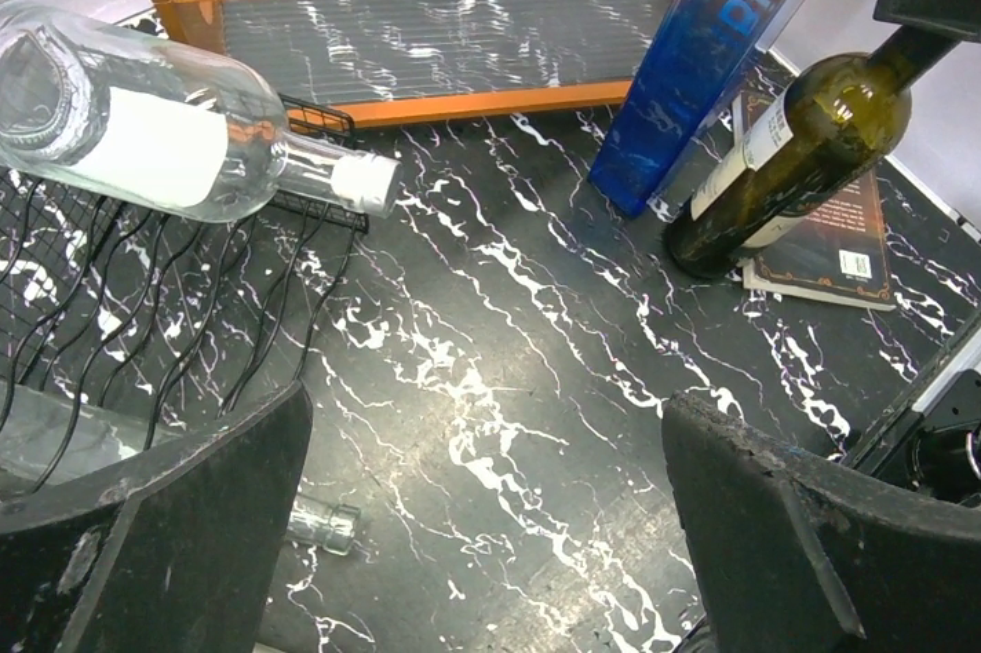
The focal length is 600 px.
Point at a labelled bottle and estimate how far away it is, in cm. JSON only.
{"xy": [94, 105], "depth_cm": 31.5}
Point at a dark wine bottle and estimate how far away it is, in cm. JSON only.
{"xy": [831, 126], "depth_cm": 35.0}
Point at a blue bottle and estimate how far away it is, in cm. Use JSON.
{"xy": [718, 32], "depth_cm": 36.6}
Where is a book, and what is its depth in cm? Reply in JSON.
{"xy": [824, 266], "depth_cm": 53.7}
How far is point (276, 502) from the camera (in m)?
0.128
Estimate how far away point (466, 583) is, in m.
0.418
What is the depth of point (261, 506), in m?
0.120
